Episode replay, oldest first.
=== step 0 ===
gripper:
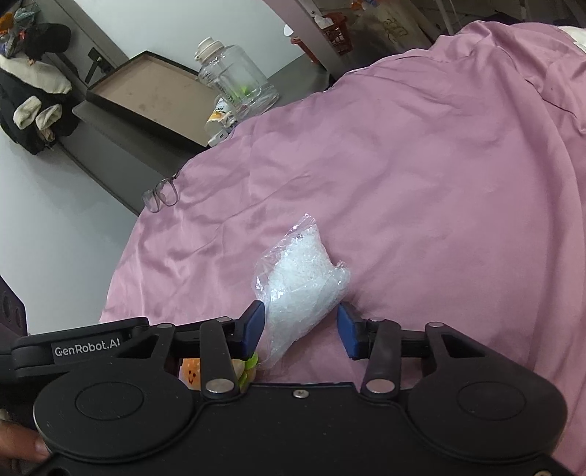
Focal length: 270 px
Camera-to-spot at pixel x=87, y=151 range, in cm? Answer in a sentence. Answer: The spot at pixel x=87, y=151 has a depth from the camera of 107.3 cm.
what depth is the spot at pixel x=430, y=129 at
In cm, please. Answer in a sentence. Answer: The spot at pixel x=430, y=129 has a depth from the camera of 19.3 cm.
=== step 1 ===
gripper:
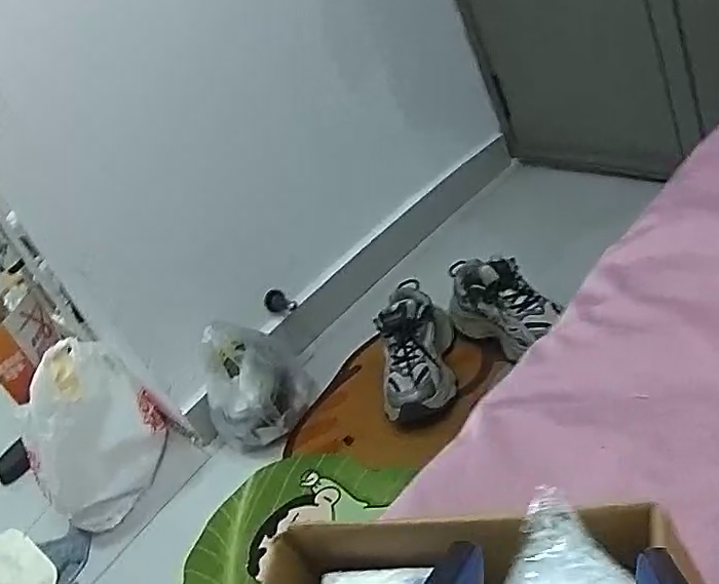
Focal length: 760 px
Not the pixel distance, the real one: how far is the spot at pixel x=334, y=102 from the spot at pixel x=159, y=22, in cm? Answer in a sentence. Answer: As the crow flies, the spot at pixel x=334, y=102 to the spot at pixel x=159, y=22 is 38.3 cm.
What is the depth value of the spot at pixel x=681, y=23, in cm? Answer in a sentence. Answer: Looking through the camera, the spot at pixel x=681, y=23 is about 117.4 cm away.
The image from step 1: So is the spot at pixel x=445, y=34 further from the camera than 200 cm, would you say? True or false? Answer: false
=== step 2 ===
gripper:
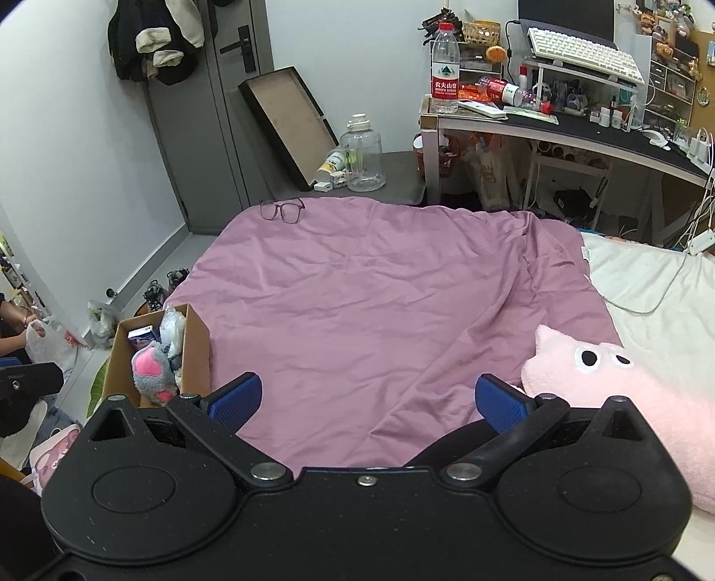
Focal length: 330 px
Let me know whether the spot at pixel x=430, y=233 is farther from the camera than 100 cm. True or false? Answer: false
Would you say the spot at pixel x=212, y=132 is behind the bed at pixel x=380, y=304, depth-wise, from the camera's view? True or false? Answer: true
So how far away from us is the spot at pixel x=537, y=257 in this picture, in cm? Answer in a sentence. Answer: The camera is separated from the spot at pixel x=537, y=257 by 61.2 cm.
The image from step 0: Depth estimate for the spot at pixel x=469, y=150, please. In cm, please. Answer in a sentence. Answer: The photo places the spot at pixel x=469, y=150 at a depth of 16.4 cm.
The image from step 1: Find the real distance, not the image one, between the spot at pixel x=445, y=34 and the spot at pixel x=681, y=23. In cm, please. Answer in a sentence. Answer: Going straight from the spot at pixel x=445, y=34 to the spot at pixel x=681, y=23 covers 52.9 cm.
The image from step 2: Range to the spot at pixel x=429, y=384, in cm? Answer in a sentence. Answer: Measured from the camera, the spot at pixel x=429, y=384 is 42.3 cm away.
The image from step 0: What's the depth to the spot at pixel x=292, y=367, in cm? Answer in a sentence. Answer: Along the camera's viewing axis, the spot at pixel x=292, y=367 is 14.3 cm out.
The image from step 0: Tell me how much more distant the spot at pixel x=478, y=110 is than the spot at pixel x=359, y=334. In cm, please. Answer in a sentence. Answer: The depth gap between the spot at pixel x=359, y=334 and the farther spot at pixel x=478, y=110 is 8.1 cm.
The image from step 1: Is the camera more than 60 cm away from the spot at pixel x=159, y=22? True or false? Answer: true
